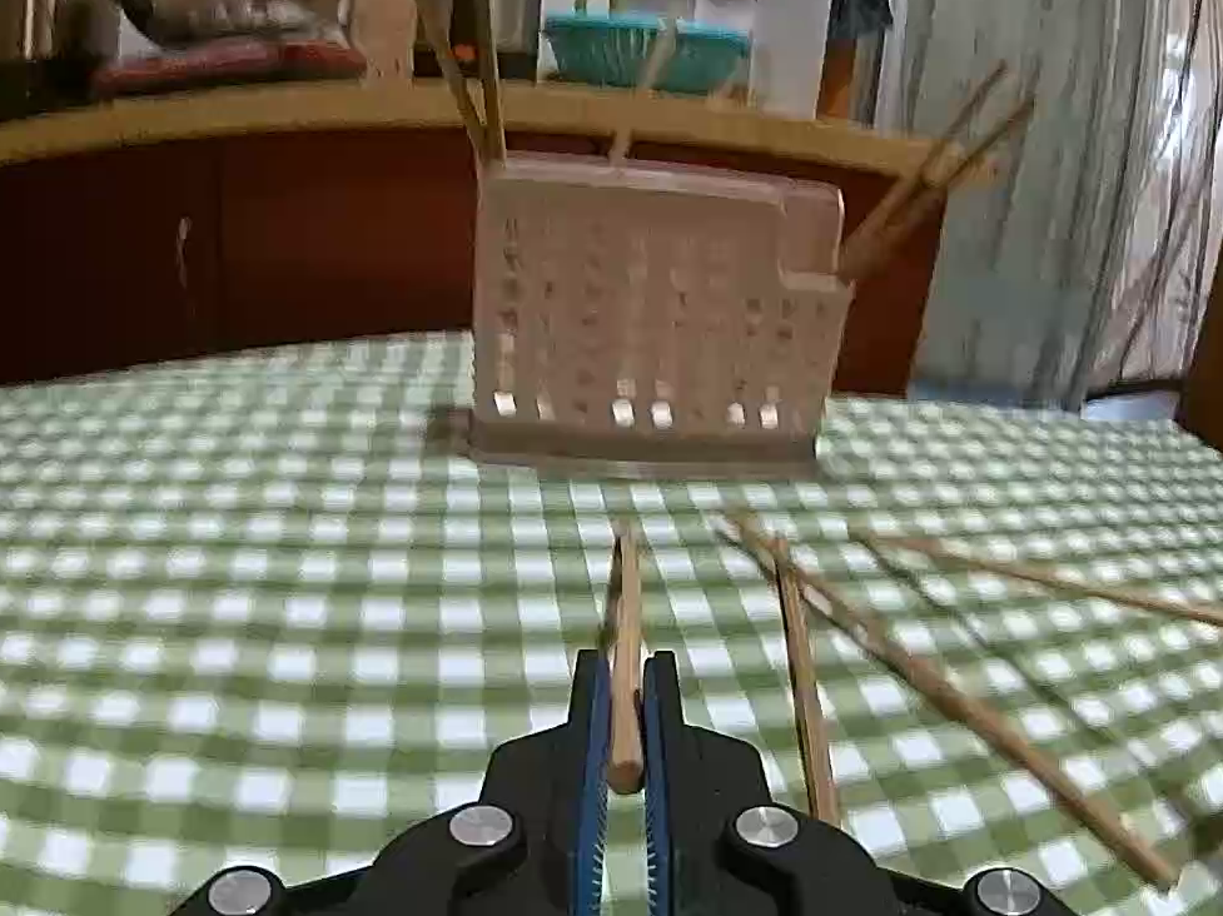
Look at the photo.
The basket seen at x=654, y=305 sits 34.5 cm from the camera.
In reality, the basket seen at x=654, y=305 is 18.1 cm wide.
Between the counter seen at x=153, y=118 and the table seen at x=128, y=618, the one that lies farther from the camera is the counter.
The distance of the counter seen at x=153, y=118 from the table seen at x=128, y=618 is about 57.8 cm.
